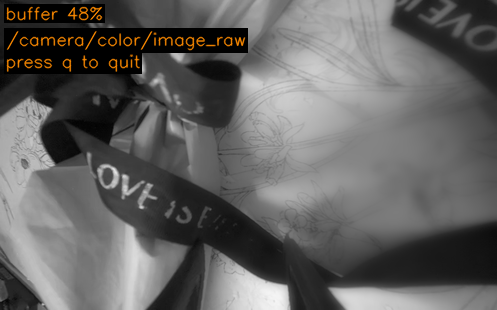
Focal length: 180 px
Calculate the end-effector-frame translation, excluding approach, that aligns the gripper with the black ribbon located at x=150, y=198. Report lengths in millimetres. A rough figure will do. 39 millimetres to the left, 37 millimetres up
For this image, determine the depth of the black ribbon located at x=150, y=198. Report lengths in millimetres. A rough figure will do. 74 millimetres
